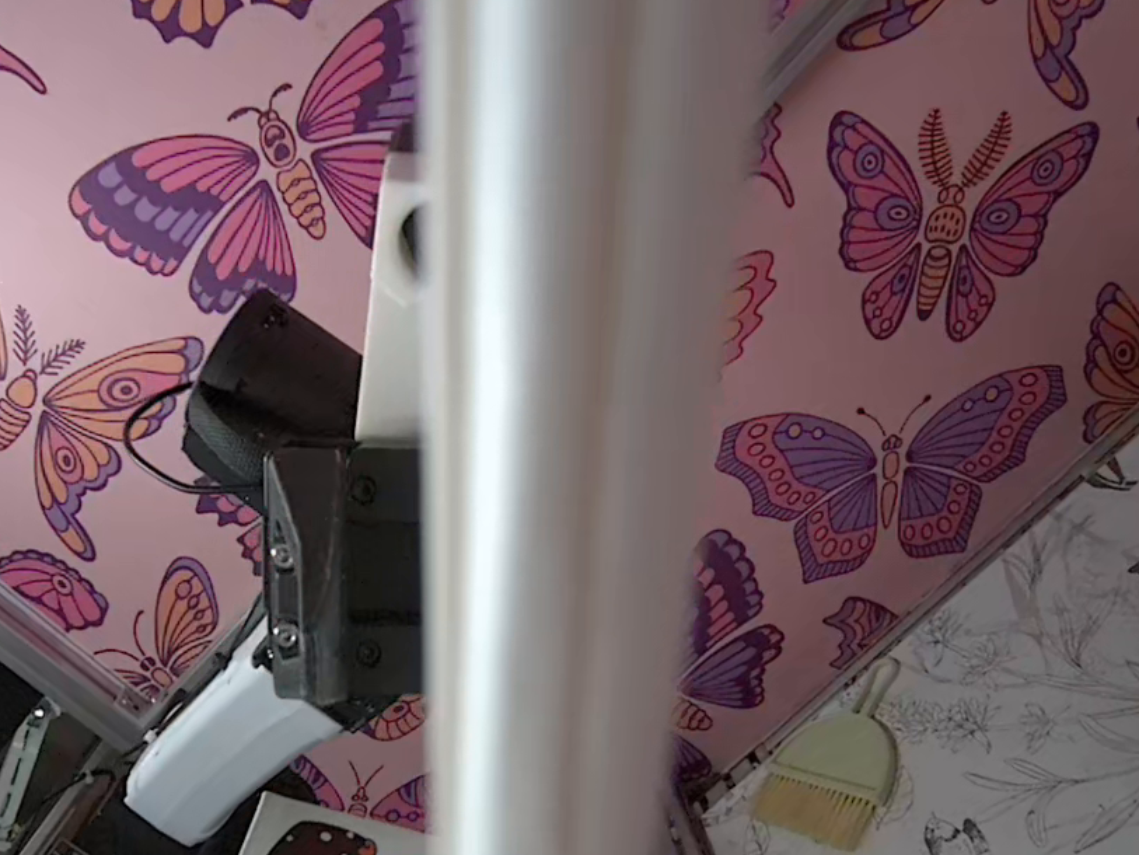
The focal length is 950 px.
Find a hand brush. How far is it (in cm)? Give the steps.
Pixel: (837, 763)
Edges: (796, 833), (896, 670)
Apparent size = √((896 − 796)² + (833 − 670)²) = 191 px
Real size ≈ 14.7 cm
Depth = focal length × real size ÷ apparent size = 950 × 14.7 ÷ 191 = 73.1 cm
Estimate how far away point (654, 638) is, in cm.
5.4
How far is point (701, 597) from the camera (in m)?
0.85
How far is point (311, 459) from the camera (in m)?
0.26
